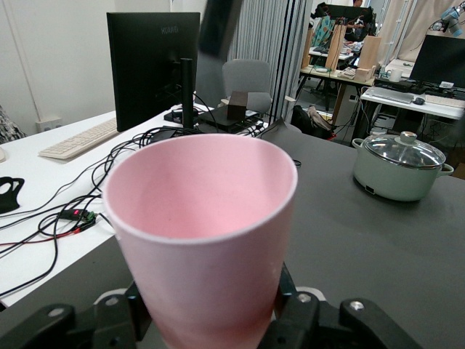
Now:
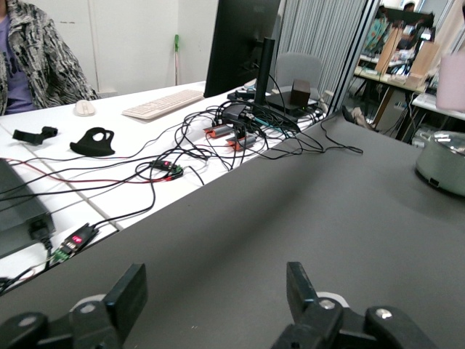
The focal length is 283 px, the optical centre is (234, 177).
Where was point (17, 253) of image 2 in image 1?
out of view
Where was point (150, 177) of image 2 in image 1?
[54, 233]
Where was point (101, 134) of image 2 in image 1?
[7, 185]
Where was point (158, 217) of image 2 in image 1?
[55, 282]
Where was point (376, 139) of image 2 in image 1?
[317, 146]
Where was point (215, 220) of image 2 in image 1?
[121, 277]
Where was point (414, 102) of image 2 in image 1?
[363, 96]
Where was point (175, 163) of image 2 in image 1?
[87, 210]
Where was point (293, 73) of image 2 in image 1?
[242, 80]
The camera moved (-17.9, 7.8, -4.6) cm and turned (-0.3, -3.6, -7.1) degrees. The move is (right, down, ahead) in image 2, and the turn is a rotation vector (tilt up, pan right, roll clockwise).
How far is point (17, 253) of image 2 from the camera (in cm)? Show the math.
In image 1: out of view, so can't triangulate
Estimated depth ≈ 49.1 cm
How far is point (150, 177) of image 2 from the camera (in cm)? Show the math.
In image 1: (54, 233)
Lens distortion: small
Corrected for the turn = (54, 233) rotated by (0.3, 3.6, 7.1) degrees = (73, 209)
Parallax in x = 73 - 150 = -77 px
Pixels from centre = 73 - 234 = -161 px
Depth = (focal length · move right - pixels from centre · move ahead) / parallax = (283 · (-17.9) - (-161) · (-4.6)) / (-77) = (-5065.7 - 740.6) / (-77) = -5806.3 / (-77) = 75.4 cm
